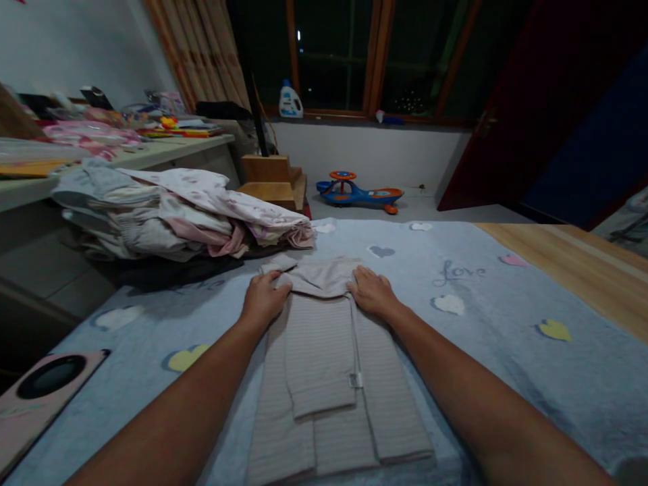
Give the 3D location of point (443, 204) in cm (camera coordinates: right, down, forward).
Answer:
(116.4, -49.7, 189.4)

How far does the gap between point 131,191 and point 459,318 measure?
2.180 feet

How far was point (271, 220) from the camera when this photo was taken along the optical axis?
0.51m

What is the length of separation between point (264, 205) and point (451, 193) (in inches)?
73.72

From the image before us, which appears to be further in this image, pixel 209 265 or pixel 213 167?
pixel 213 167

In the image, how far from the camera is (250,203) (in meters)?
0.51

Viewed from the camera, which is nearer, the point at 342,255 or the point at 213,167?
the point at 342,255

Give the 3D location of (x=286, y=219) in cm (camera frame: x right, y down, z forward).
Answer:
(-8.8, -7.9, 53.3)

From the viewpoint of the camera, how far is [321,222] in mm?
737

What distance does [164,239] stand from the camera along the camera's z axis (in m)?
0.37

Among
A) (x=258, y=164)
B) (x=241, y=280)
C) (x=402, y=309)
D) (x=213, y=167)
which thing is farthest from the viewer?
(x=213, y=167)

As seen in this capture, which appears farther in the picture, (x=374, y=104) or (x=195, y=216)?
(x=374, y=104)

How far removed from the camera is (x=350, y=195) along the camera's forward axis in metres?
1.99

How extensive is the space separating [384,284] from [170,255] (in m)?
0.41

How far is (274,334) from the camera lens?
0.36 m

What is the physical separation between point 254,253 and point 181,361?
0.29 metres

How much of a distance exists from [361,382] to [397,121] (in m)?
2.45

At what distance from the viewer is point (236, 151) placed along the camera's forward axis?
1262 millimetres

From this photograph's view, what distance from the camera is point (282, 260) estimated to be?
511 mm

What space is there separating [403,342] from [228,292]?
1.172 ft

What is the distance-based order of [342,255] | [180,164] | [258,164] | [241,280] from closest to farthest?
[241,280], [342,255], [180,164], [258,164]

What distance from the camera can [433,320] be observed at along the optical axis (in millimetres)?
381

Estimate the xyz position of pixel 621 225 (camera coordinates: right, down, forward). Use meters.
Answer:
(2.023, -0.156, 1.182)
